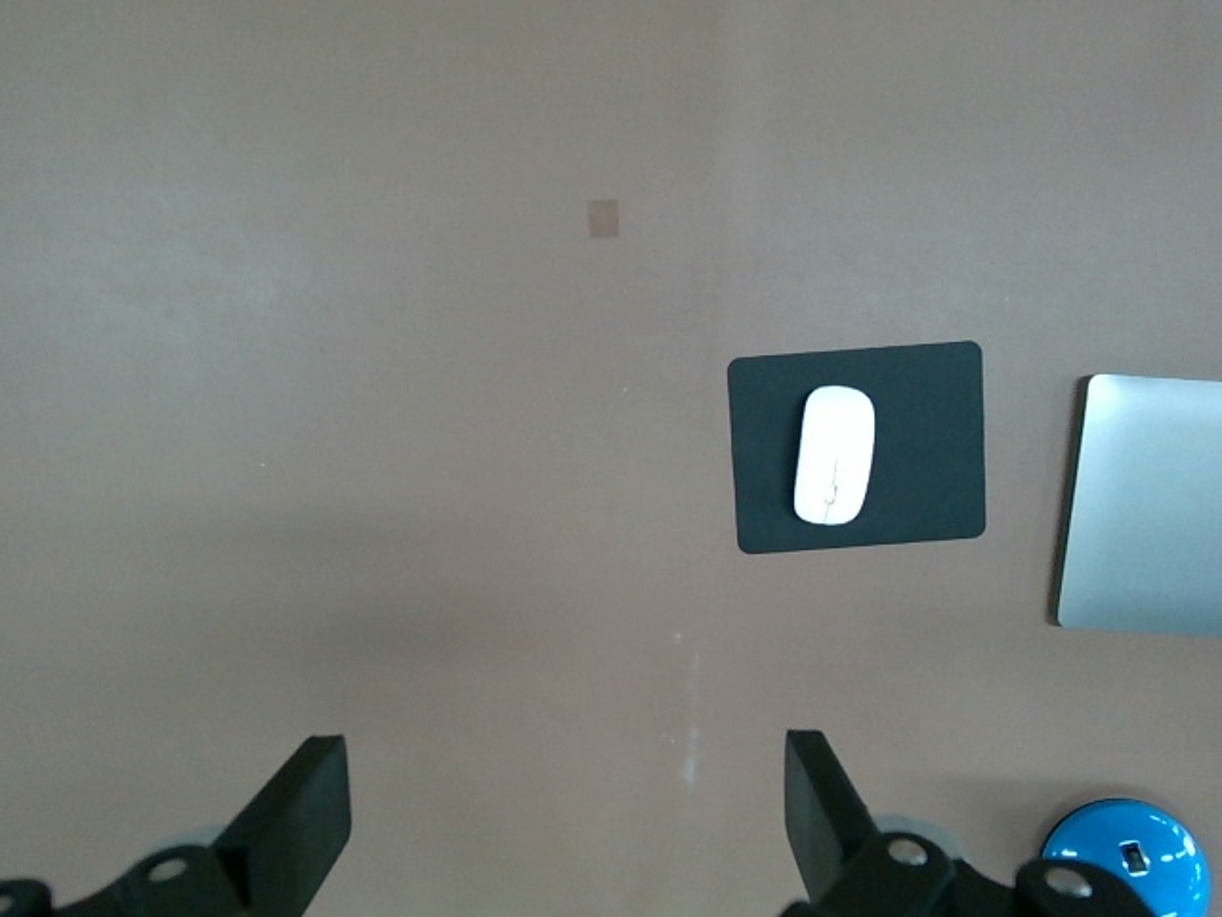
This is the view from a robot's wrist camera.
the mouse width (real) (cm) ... 5.8
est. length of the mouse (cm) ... 11.0
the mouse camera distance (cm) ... 59.0
